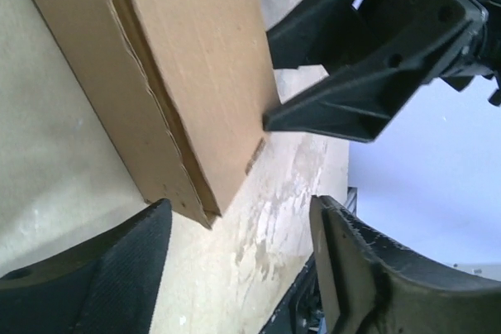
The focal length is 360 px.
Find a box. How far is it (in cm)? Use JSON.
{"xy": [149, 5], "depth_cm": 12.2}
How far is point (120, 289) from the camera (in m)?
0.09
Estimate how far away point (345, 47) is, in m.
0.26
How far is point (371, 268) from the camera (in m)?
0.08
